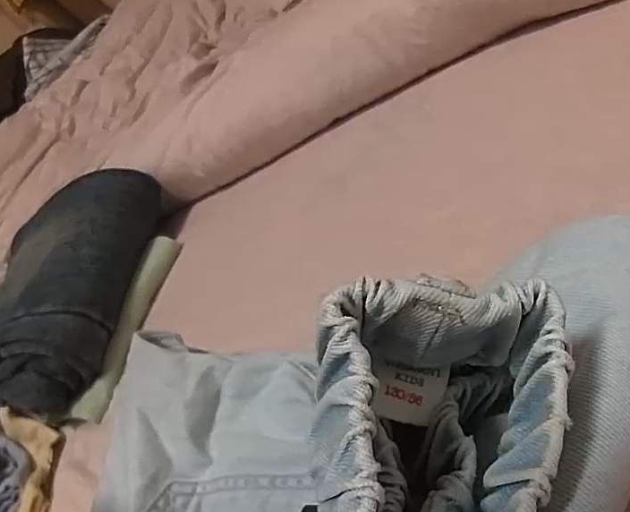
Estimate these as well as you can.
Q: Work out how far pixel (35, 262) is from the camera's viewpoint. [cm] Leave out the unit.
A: 37.7
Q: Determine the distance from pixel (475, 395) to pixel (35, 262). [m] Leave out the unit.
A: 0.368
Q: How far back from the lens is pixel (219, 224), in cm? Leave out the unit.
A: 37.5
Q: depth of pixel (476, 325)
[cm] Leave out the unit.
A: 9.5
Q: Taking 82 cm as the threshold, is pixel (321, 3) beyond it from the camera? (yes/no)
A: No.
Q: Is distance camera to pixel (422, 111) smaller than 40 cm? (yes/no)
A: Yes.
